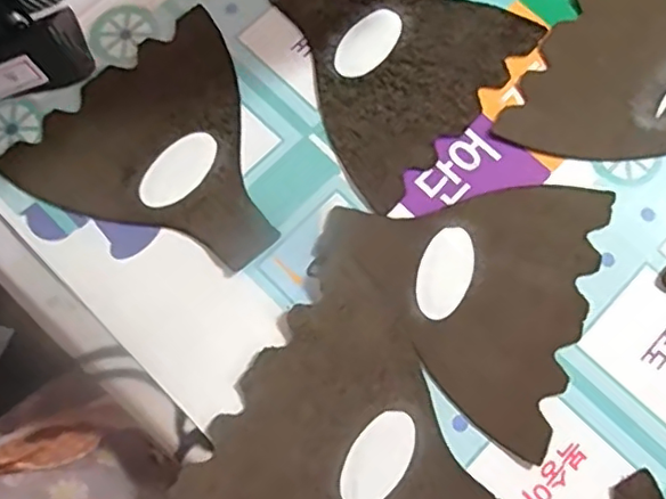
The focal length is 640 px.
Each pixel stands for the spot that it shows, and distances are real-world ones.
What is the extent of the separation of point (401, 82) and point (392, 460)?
209mm

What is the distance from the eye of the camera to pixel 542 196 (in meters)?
0.352

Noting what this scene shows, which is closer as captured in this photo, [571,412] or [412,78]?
[571,412]

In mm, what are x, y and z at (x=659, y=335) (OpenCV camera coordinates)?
(170, 45, 329)

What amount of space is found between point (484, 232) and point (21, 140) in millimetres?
267

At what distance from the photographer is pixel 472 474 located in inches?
12.42

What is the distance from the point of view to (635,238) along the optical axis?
343 mm

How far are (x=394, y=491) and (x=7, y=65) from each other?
0.262 metres

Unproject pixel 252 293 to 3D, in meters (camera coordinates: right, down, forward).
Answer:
(-0.043, 0.023, 0.345)

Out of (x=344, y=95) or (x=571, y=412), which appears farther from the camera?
(x=344, y=95)

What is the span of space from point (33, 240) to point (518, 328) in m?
0.264

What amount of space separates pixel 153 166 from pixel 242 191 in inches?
2.04

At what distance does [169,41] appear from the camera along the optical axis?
384 mm

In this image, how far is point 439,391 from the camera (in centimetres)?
32.7

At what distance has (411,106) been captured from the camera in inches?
14.44

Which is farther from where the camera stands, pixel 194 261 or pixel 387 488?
pixel 194 261

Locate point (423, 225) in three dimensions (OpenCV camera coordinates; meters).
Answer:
(0.049, -0.013, 0.347)

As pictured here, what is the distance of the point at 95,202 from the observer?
0.359 metres

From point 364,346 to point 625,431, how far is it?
137mm

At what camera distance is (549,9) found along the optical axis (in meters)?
0.380

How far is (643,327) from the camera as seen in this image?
330mm
